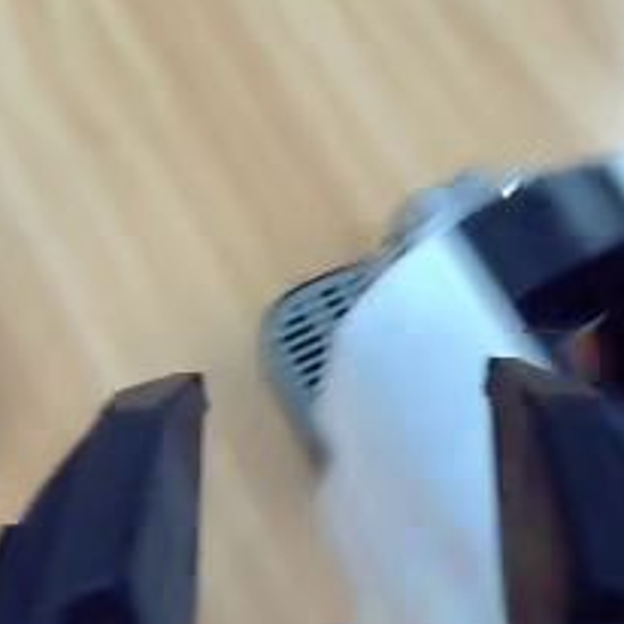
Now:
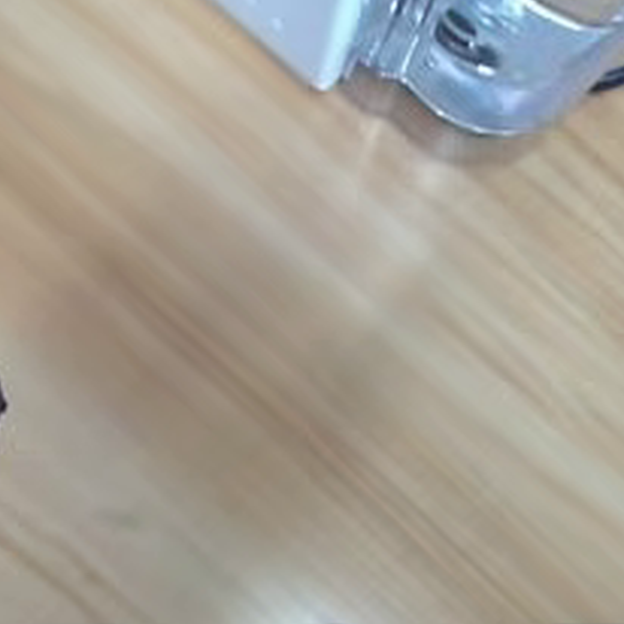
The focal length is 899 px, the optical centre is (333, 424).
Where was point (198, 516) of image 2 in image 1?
out of view
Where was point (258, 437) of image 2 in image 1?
out of view
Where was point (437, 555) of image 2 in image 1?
out of view
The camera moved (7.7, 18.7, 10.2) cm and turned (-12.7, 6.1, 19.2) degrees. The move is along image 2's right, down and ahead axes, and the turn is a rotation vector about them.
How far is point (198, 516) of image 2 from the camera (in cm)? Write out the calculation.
In image 1: out of view, so can't triangulate
Estimated depth ≈ 28.7 cm
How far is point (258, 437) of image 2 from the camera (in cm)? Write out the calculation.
In image 1: out of view, so can't triangulate
Estimated depth ≈ 29.3 cm
